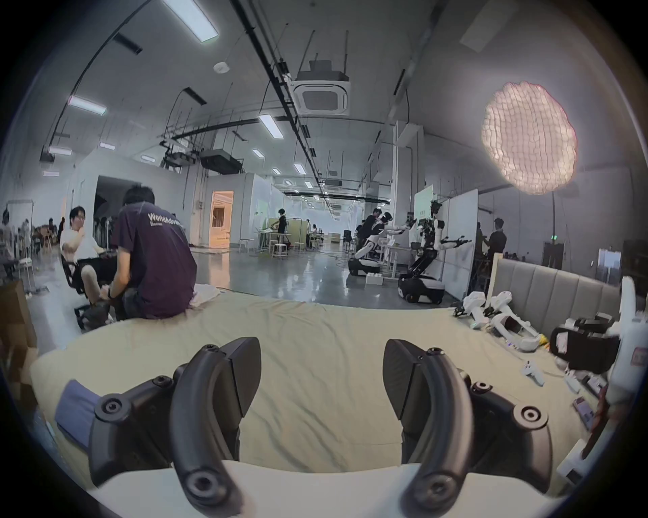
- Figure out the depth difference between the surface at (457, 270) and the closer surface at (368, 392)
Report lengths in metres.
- Approximately 2.26 m.
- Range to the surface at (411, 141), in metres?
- Approximately 5.27 m.
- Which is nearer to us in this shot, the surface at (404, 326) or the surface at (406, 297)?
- The surface at (404, 326).
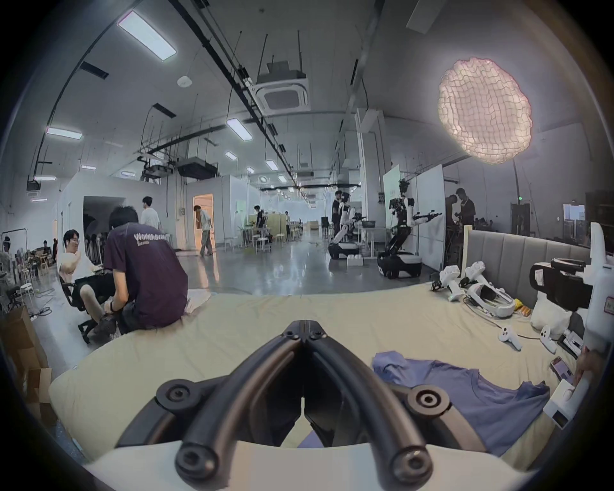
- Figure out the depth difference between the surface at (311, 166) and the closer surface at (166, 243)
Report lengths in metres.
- Approximately 7.07 m.
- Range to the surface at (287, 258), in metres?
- Approximately 4.60 m.
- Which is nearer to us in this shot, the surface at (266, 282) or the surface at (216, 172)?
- The surface at (266, 282).
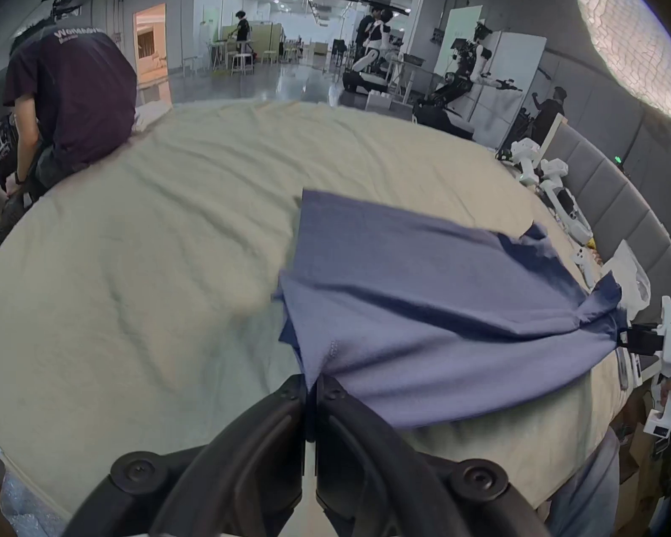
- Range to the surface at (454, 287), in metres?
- Approximately 0.29 m.
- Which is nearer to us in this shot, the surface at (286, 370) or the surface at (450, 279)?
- The surface at (286, 370).
